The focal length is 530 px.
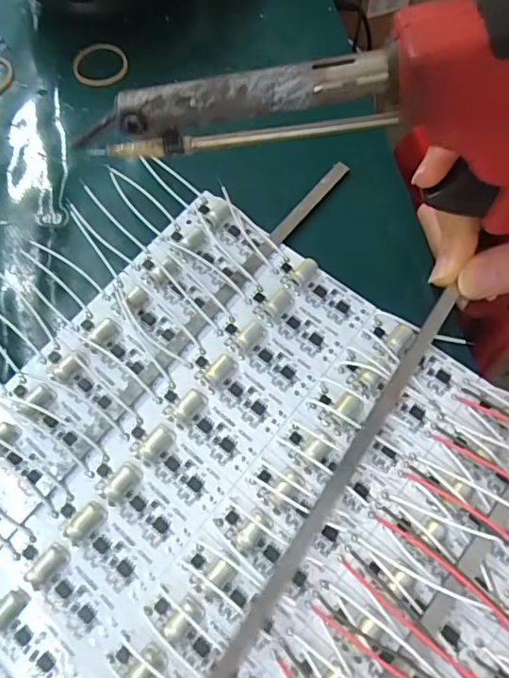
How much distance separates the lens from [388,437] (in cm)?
20.1

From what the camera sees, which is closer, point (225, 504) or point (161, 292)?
point (225, 504)

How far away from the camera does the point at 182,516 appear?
0.192 metres

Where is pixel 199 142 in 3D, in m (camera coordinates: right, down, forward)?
(-0.019, -0.069, 0.184)

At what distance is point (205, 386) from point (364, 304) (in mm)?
73

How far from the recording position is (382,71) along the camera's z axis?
0.158 metres

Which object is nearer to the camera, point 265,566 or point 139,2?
point 265,566

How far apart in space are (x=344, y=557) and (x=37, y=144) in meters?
0.233

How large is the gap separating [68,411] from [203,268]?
0.080 meters

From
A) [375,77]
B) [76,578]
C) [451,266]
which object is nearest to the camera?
[375,77]

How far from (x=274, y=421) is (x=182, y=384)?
39mm

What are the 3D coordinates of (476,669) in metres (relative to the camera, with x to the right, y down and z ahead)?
(0.069, 0.102, 0.173)

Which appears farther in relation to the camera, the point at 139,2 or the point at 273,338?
the point at 139,2

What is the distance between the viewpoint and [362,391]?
0.208 meters

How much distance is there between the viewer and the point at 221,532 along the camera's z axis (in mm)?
189

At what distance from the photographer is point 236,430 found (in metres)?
0.203

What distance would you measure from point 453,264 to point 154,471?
141 mm

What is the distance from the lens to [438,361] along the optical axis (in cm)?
21.1

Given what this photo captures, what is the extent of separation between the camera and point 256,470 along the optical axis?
197mm

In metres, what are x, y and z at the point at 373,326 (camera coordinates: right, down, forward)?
(0.048, -0.005, 0.217)

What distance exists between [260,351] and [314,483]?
0.054 m

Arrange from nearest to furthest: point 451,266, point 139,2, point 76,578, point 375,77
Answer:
point 375,77 → point 76,578 → point 451,266 → point 139,2

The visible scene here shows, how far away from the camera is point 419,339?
0.213 meters
